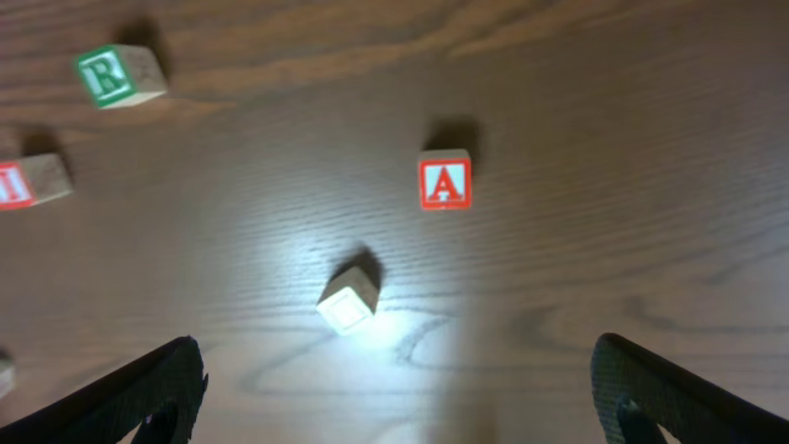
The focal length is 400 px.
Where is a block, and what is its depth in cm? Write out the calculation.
Pixel: (118, 69)
Opposite edges: (88, 88), (156, 61)
Size in pixels = √((156 − 88)² + (88 − 61)²) = 73 px
Real size ≈ 4.2 cm
Distance from the camera = focal length × real size ÷ size in pixels = 400 × 4.2 ÷ 73 = 23.0 cm
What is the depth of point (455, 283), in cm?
29.0
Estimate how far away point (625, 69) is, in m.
0.231
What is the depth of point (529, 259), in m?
0.278
